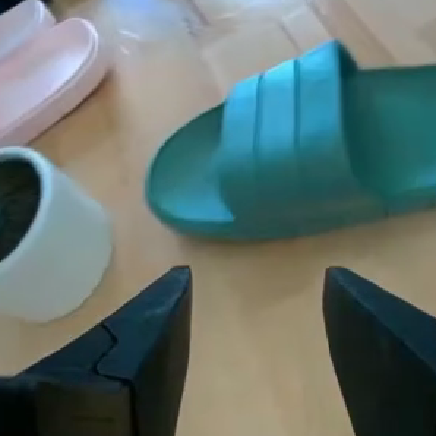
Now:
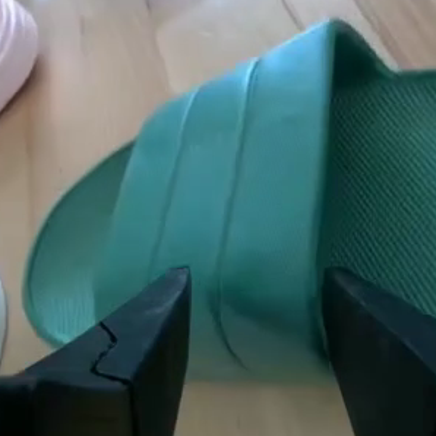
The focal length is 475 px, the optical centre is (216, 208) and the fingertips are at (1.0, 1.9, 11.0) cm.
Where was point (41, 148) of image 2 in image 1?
[120, 125]
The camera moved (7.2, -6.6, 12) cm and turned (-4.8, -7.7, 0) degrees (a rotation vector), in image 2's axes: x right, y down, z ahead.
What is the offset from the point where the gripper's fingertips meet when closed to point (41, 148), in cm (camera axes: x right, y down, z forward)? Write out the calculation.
Match in image 1: (120, 125)
Lens distortion: small
Corrected for the turn = (120, 125) rotated by (4.8, 7.7, 0) degrees = (184, 85)
Disparity in x = 184 - 41 = 143 px
Pixels from centre = 184 - 216 = -32 px
Depth = (focal length × move right - pixels from centre × move ahead) / disparity = (475 × 7.2 - (-32) × 12) / 143 = (3420 - (-384)) / 143 = 3804 / 143 = 26.6 cm
Right of the camera = (x - centre x) × depth / focal length = (41 - 216) × 26.6 / 475 = -9.8 cm
Down from the camera = (y - centre y) × depth / focal length = (148 - 208) × 26.6 / 475 = -3.4 cm
Offset = (right, down, depth) - fingertips = (-9.8, -3.4, 26.6) - (1.0, 1.9, 11.0) = (-10.8, -5.3, 15.6) cm
Between the fingers? no
